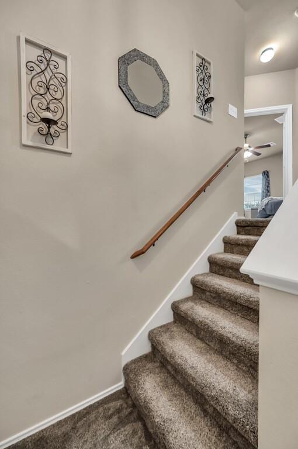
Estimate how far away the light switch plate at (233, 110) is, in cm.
220.1
